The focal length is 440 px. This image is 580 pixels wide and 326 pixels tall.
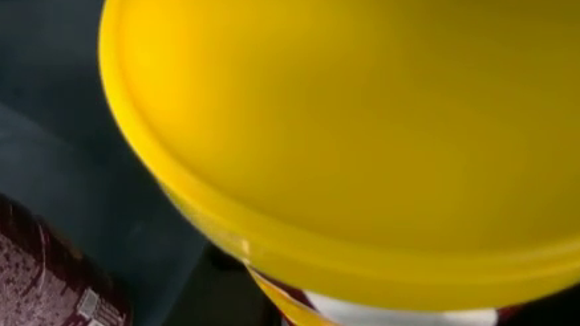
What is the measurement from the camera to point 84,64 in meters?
0.405

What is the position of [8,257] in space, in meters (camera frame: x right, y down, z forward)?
(-0.116, 0.039, 0.190)

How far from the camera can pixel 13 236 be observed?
192 millimetres

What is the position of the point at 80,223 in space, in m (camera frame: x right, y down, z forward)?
(-0.144, 0.042, 0.314)

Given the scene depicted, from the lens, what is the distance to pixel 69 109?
0.374m

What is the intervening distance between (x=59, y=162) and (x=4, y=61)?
0.458 ft

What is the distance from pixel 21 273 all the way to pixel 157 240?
0.362ft

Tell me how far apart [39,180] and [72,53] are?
0.139 m

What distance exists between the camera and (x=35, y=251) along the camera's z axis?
0.202 meters

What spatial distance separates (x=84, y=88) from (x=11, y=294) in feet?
0.774

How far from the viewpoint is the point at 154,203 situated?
320 millimetres

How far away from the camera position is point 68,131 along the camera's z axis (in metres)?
0.361

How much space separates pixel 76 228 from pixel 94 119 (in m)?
0.098

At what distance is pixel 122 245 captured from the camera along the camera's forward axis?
303 millimetres

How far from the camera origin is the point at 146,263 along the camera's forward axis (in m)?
0.295

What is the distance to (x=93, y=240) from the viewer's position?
30.6cm

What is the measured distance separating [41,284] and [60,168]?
0.158 metres

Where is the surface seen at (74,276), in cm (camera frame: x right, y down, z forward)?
(-10.4, 5.5, 22.2)
